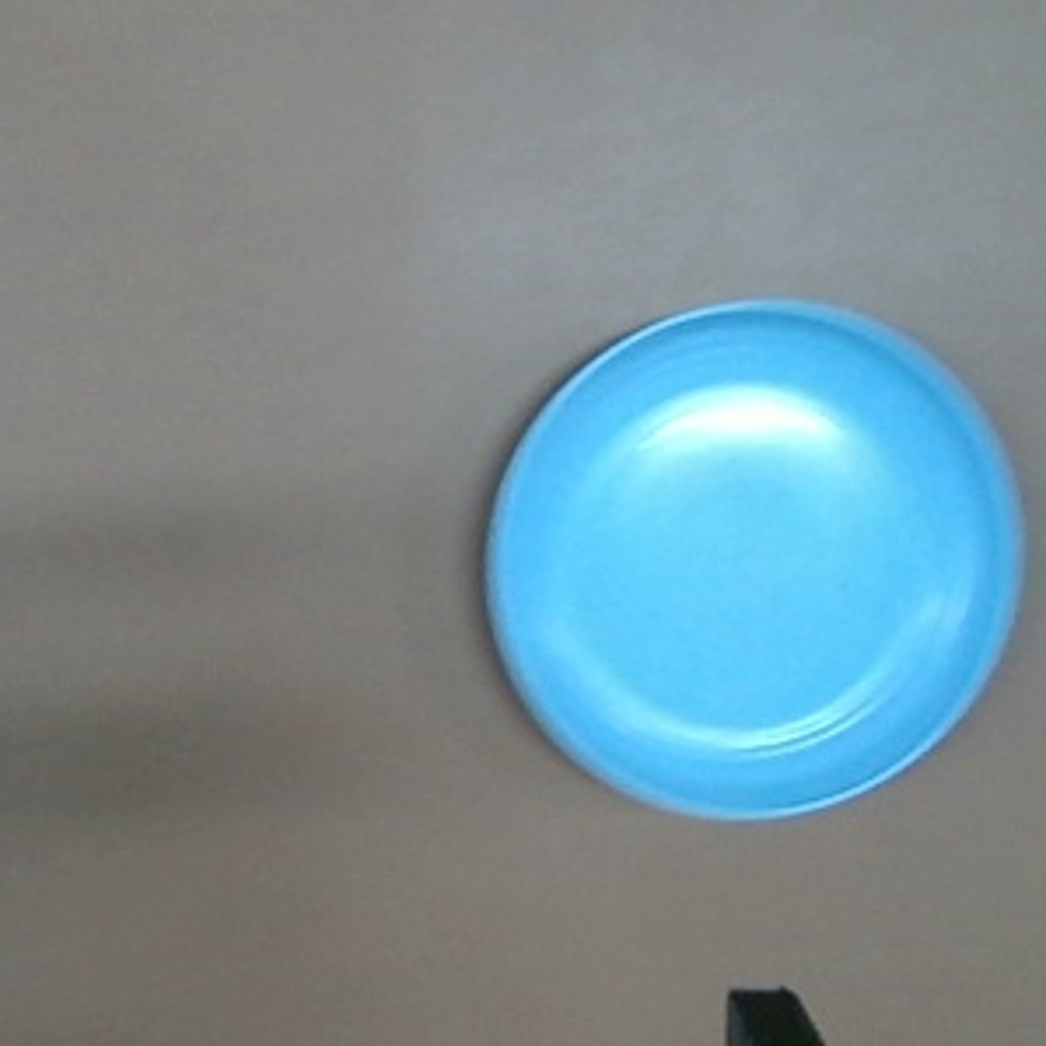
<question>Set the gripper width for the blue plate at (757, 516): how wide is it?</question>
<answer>7.8 inches</answer>
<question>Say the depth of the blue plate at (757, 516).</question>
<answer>20.7 inches</answer>
